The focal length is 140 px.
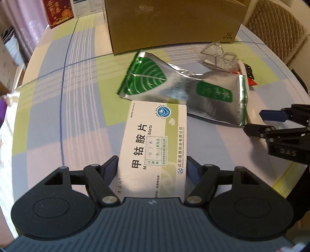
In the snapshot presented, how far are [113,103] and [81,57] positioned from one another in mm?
152

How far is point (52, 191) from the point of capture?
5.8 centimetres

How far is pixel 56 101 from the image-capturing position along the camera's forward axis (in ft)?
0.649

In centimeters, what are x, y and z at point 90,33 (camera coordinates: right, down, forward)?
(-16.8, -25.5, 29.3)

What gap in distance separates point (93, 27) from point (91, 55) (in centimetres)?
15.3

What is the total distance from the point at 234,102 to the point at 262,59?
0.962 ft

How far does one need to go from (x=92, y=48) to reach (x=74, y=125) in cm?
19.0

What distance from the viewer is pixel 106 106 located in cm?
20.2

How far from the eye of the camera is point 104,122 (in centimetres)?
19.0

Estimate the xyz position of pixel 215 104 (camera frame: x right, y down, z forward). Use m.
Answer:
(0.082, -0.035, 0.181)

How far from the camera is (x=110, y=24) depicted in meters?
0.192

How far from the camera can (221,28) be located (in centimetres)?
26.0

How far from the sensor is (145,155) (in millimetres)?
149

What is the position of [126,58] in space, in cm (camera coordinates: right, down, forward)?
(-5.4, -13.8, 25.3)

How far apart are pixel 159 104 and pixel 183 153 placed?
0.216 ft

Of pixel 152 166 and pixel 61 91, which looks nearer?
pixel 152 166

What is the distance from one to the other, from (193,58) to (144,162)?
0.236 m

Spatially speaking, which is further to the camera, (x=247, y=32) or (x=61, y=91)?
(x=247, y=32)

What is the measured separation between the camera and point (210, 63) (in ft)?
0.814

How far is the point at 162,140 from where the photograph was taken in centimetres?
15.6

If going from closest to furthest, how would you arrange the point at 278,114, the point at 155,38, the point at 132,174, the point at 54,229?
1. the point at 54,229
2. the point at 132,174
3. the point at 278,114
4. the point at 155,38

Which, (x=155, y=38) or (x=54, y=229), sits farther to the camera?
(x=155, y=38)

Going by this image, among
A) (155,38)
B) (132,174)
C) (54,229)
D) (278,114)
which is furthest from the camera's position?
(155,38)
